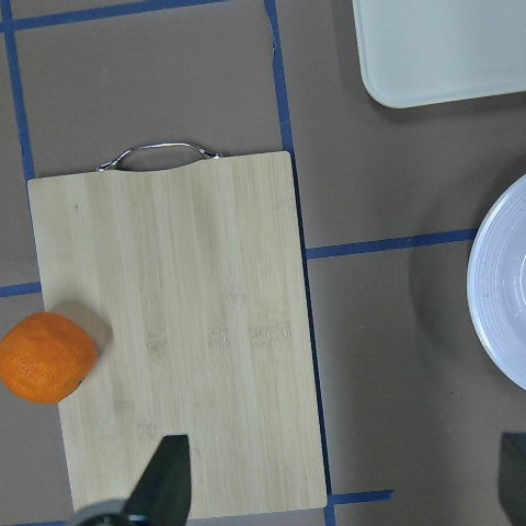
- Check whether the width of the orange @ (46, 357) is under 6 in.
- yes
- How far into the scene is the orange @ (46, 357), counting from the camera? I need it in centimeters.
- 41.6 cm
